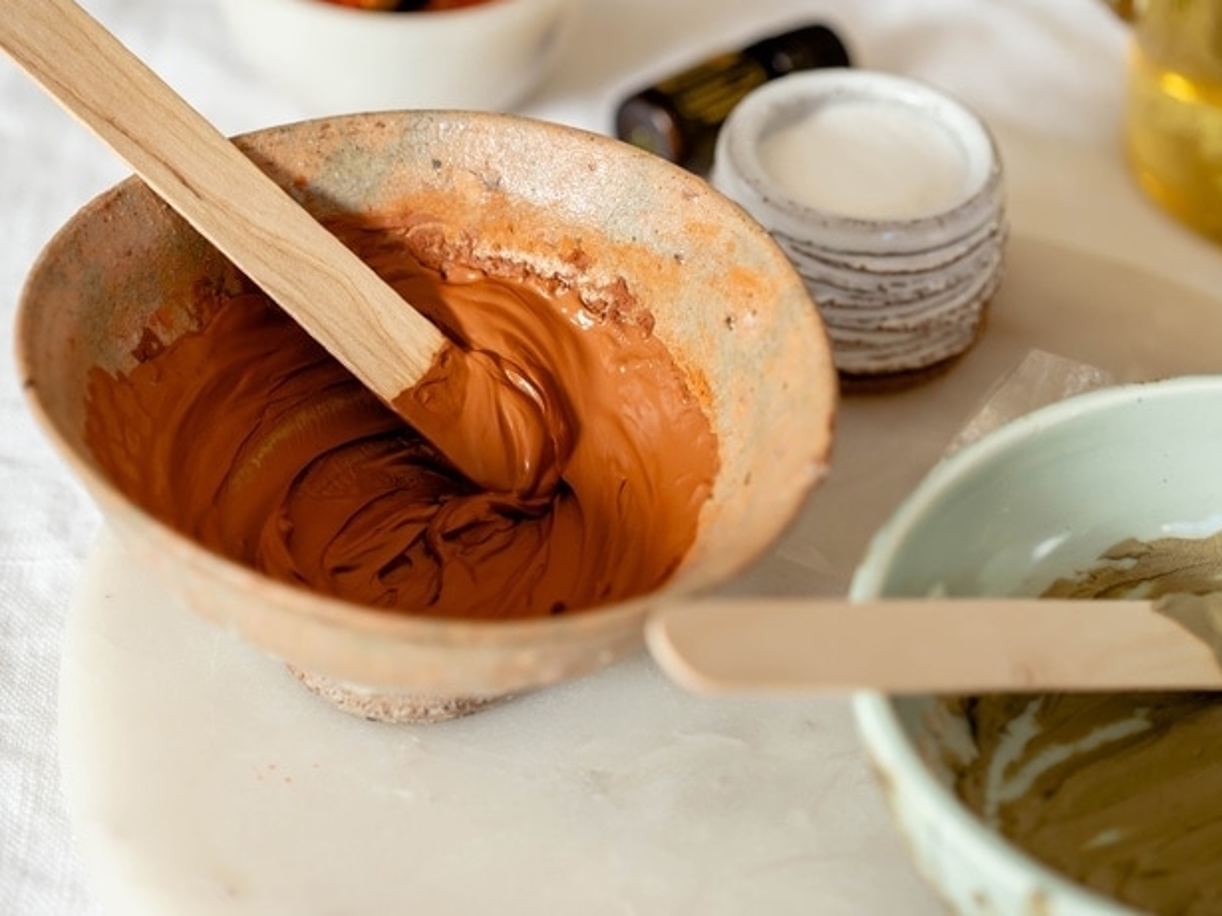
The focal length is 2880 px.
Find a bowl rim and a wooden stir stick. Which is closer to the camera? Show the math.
Bowl rim: at (354, 610), depth: about 41.8 cm
Wooden stir stick: at (201, 177), depth: about 48.2 cm
Comparison: 41.8 < 48.2
Closer to the camera: bowl rim
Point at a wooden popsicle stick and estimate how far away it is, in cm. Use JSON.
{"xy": [928, 646], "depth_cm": 42.4}
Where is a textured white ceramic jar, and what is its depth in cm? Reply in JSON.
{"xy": [875, 211], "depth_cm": 55.3}
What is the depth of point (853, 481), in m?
0.54
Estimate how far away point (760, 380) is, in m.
0.47
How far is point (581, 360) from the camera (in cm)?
50.8
